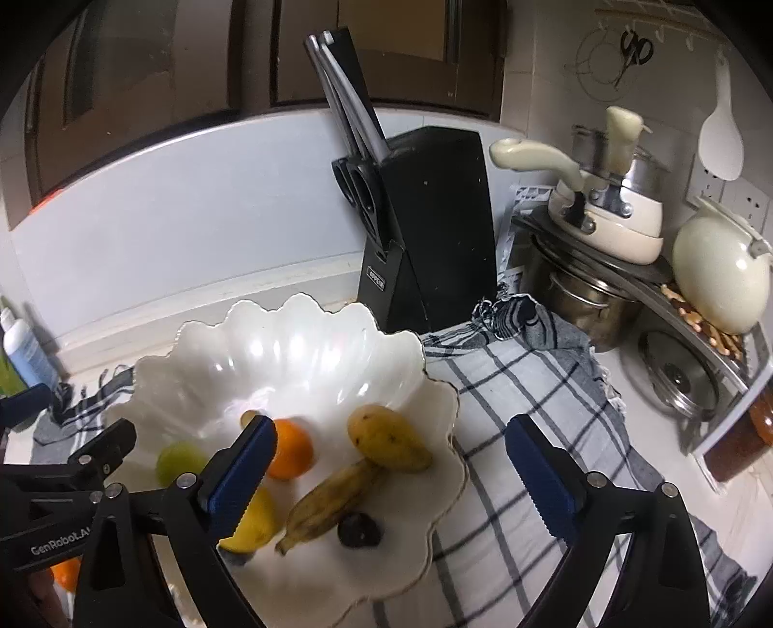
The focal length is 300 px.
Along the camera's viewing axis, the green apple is 16 cm out.
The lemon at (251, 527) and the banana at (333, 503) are 6 cm apart.
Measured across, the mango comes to 4 cm.
